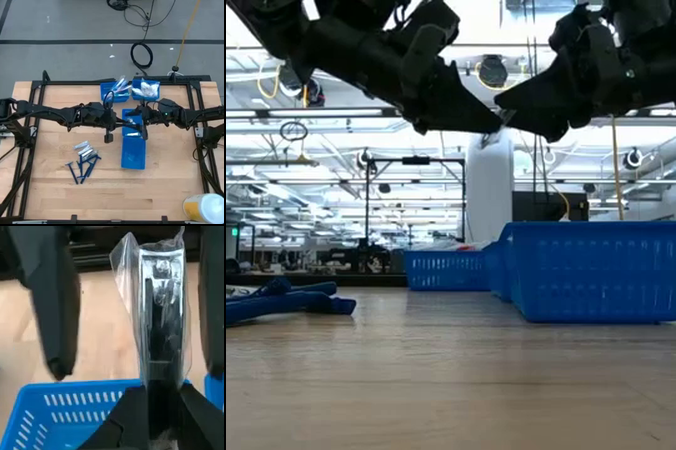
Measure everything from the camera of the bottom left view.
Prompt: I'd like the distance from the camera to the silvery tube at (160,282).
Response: about 88 millimetres

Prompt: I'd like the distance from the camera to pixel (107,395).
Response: about 275 millimetres

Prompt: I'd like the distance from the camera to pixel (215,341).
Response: about 88 millimetres

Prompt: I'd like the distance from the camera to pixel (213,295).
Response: about 92 millimetres

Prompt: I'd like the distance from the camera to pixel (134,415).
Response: about 78 millimetres

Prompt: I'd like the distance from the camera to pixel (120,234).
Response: about 149 millimetres

